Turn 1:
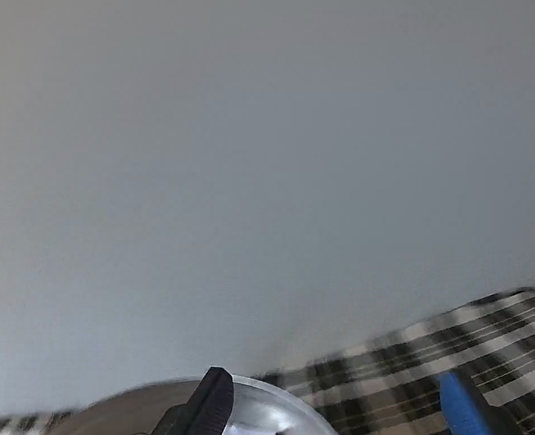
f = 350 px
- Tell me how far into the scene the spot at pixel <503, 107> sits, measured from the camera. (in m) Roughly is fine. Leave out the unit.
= 0.33
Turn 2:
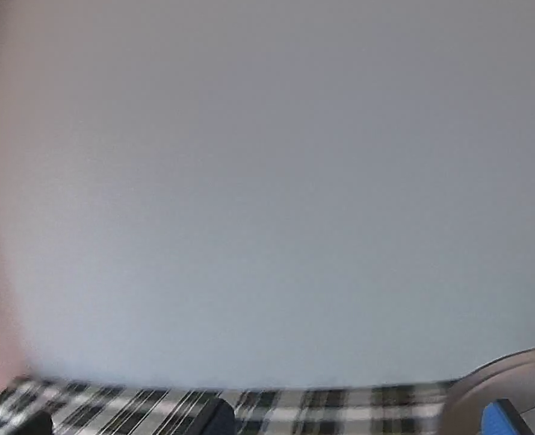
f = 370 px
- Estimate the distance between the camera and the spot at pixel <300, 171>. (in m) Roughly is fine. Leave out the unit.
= 0.34
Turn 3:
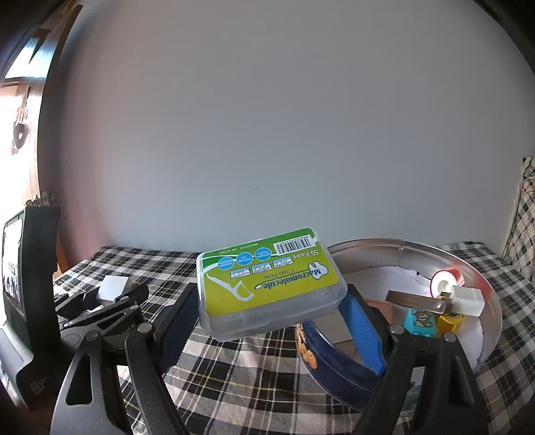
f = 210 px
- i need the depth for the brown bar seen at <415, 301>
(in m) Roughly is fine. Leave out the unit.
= 0.19
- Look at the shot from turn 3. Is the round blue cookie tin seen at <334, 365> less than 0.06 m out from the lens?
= no
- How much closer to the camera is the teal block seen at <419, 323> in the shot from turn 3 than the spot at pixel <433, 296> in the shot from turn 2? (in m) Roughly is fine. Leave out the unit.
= 0.16
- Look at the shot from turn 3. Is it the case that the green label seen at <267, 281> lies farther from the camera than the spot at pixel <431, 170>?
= no
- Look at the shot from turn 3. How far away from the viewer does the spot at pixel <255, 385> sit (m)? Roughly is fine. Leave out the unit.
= 0.16
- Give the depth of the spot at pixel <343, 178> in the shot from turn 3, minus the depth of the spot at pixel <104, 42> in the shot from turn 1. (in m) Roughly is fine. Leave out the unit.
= 0.06
